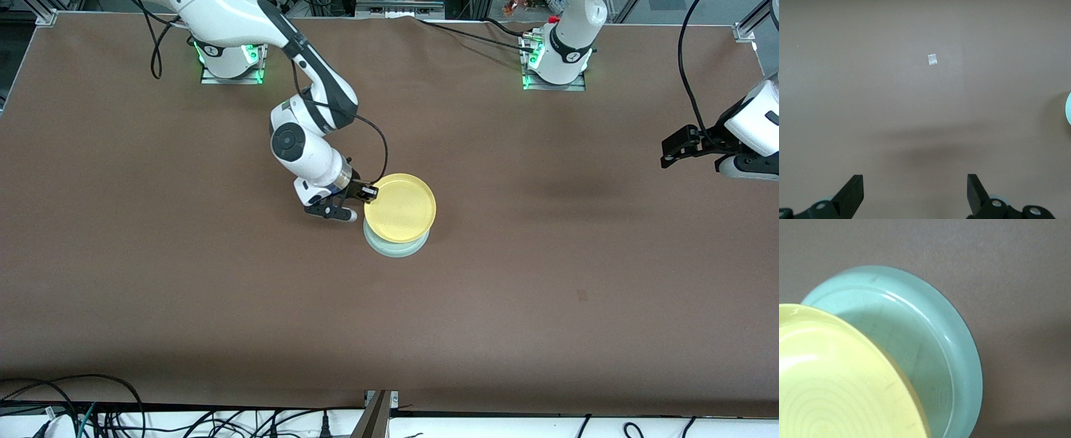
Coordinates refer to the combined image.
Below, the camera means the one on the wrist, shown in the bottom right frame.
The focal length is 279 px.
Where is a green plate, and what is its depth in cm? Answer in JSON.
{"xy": [936, 375], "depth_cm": 20.1}
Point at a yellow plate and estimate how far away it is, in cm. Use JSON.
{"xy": [821, 418], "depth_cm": 19.2}
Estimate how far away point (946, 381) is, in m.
0.20
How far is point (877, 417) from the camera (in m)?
0.18
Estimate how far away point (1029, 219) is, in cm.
17.4
